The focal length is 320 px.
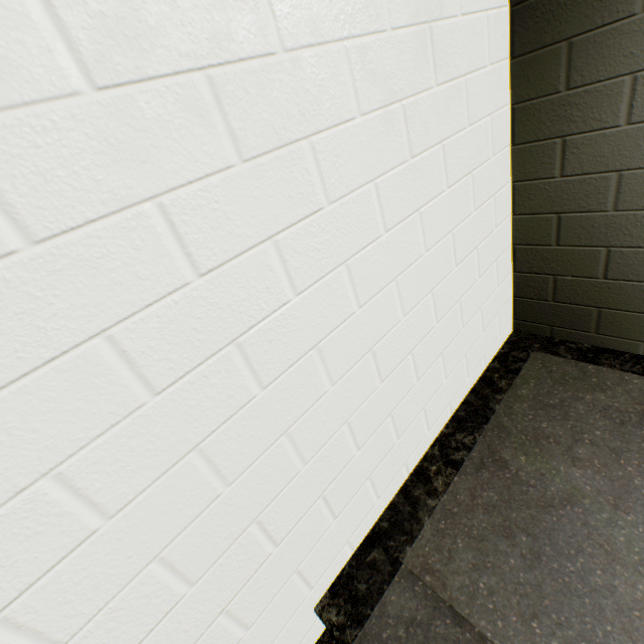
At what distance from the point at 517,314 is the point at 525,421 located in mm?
723

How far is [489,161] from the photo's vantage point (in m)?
1.41

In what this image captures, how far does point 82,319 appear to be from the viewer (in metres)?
0.55

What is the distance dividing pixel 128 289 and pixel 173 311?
91 mm

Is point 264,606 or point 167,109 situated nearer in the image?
point 167,109

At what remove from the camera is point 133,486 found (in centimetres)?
67

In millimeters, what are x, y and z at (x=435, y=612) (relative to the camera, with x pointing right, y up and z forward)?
(379, -971, 1077)

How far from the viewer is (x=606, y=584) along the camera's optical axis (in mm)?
1009

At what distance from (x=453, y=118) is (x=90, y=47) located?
43.9 inches

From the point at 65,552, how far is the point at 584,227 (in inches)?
83.2

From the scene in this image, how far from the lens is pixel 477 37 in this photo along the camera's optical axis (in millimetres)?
1168

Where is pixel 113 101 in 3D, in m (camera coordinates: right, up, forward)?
(-0.34, 0.36, 0.52)

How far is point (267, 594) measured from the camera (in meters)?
1.01

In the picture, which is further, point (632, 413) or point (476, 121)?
point (632, 413)

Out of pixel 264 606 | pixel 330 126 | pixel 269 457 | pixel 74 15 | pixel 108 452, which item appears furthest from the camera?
pixel 264 606

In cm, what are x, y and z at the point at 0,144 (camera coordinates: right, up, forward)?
(-45, 25, 45)

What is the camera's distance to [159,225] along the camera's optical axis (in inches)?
23.8

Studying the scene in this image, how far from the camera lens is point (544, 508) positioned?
122cm

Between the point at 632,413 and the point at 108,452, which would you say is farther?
the point at 632,413

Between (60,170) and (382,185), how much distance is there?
2.60 ft

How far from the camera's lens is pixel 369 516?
1333 mm

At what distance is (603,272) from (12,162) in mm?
2094

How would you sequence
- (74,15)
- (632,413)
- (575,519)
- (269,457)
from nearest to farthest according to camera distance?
(74,15) < (269,457) < (575,519) < (632,413)
